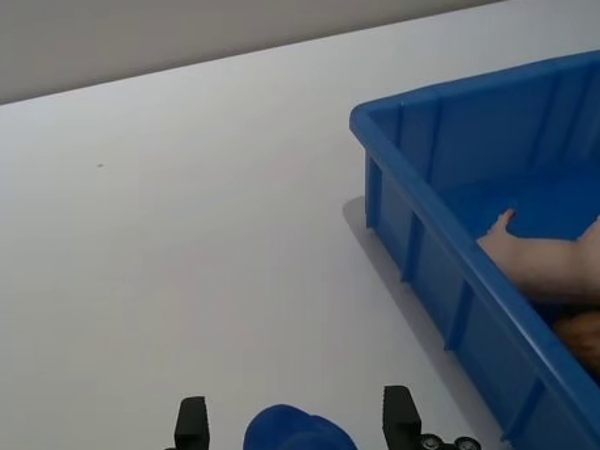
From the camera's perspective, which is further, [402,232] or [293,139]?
[293,139]

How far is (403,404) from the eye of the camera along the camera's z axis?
17.1cm

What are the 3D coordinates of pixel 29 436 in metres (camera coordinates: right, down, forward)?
(-0.120, 0.094, 0.218)

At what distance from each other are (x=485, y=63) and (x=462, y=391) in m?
0.320

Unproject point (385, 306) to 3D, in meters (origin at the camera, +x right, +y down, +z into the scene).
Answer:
(0.045, 0.043, 0.277)

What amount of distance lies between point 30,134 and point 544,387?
37.7 centimetres

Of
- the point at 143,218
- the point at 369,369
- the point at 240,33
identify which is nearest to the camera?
the point at 369,369

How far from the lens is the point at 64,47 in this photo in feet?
1.373

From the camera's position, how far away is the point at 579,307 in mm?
246

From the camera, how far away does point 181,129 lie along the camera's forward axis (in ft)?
1.275

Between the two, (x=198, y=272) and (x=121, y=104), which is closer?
(x=198, y=272)

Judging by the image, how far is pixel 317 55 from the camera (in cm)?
47.2

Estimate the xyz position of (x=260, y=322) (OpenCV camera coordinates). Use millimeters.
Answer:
(-21, 51, 268)

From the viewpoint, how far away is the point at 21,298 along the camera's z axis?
27.0cm

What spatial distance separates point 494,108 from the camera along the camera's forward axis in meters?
0.292

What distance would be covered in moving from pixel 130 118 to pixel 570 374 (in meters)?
0.347

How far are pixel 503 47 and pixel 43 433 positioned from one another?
46.8cm

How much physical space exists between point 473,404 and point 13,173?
32.3 centimetres

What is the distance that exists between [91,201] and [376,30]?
32.2cm

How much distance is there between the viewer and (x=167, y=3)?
430mm

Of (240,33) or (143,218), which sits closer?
(143,218)

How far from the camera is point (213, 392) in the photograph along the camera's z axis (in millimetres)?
236

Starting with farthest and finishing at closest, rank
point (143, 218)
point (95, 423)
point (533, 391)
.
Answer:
point (143, 218) > point (95, 423) > point (533, 391)
